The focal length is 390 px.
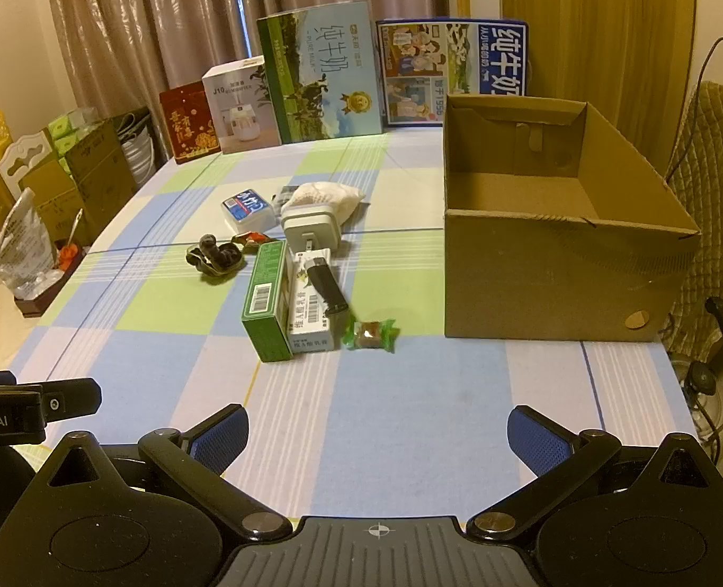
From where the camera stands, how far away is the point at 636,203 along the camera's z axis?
34.3cm

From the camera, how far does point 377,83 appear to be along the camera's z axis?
0.666 m

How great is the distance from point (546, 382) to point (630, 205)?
9.19 inches

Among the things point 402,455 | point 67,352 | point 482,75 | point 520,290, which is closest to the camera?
point 402,455

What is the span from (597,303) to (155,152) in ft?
6.238

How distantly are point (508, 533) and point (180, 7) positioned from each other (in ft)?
6.261

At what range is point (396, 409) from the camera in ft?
1.005

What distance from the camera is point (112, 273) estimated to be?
0.521 m

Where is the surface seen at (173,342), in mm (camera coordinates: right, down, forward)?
(-204, 51, 395)

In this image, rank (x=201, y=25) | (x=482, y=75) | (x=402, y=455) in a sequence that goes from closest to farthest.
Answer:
(x=402, y=455) → (x=482, y=75) → (x=201, y=25)

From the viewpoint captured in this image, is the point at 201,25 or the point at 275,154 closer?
the point at 275,154

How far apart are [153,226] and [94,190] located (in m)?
0.857

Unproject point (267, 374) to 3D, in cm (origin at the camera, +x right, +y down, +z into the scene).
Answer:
(-8.6, 7.3, 34.9)

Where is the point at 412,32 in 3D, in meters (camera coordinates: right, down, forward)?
(0.088, -0.486, 0.616)

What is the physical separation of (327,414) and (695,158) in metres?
0.911

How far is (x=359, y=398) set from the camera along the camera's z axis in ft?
1.046

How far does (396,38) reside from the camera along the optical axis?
0.631m

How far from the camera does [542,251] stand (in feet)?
0.887

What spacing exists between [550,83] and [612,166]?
455 mm

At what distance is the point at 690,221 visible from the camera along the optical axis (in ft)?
0.776

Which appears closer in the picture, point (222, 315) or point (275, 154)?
point (222, 315)

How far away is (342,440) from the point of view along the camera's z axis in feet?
0.956

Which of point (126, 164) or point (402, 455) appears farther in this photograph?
point (126, 164)
